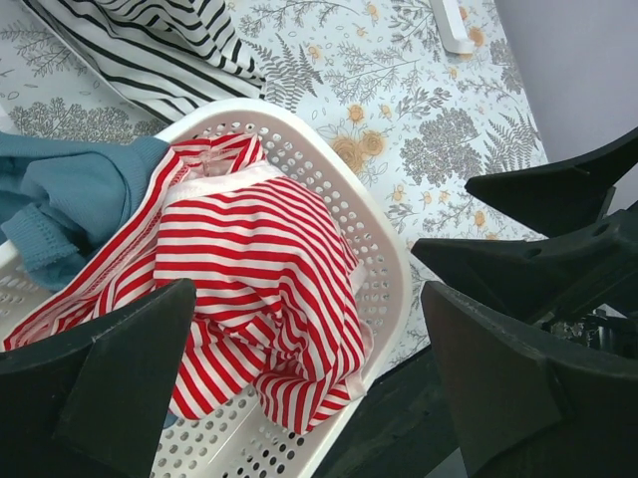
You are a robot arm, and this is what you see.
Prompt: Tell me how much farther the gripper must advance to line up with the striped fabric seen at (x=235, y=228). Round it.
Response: 6 cm

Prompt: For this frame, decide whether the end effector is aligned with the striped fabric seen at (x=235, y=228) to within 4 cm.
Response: nope

